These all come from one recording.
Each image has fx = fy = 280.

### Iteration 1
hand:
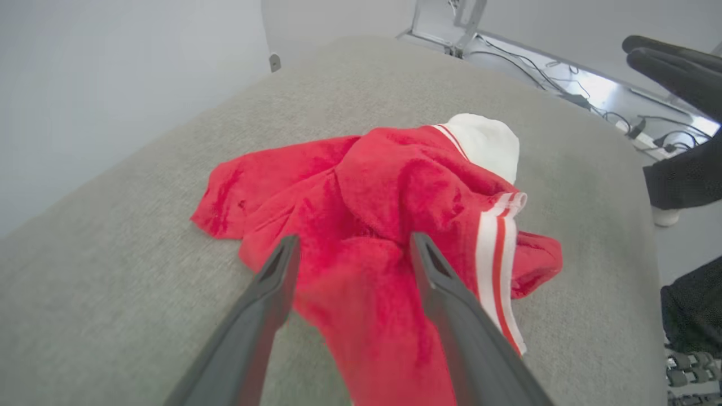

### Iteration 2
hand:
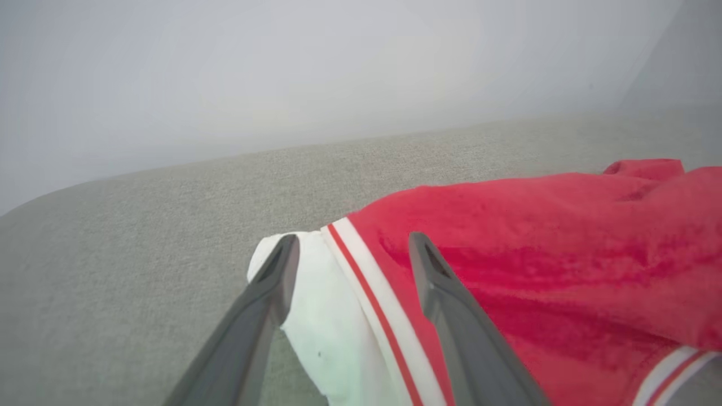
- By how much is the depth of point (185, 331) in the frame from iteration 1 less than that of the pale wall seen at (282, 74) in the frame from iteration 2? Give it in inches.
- 7.4 inches
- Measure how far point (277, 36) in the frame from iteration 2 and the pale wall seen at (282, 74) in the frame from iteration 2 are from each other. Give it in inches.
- 1.8 inches
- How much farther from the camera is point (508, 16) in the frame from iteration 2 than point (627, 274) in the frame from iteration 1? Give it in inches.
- 4.0 inches
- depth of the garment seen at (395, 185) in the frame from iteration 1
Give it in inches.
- 6.1 inches
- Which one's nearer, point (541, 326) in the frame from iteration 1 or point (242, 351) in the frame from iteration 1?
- Point (242, 351) in the frame from iteration 1
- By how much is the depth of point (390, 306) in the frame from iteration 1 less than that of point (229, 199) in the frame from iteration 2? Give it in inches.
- 5.4 inches
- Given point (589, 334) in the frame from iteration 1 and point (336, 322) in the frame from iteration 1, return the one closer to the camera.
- Point (336, 322) in the frame from iteration 1
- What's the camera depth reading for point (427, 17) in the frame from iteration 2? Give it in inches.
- 13.2 inches
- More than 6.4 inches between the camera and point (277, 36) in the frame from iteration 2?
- Yes
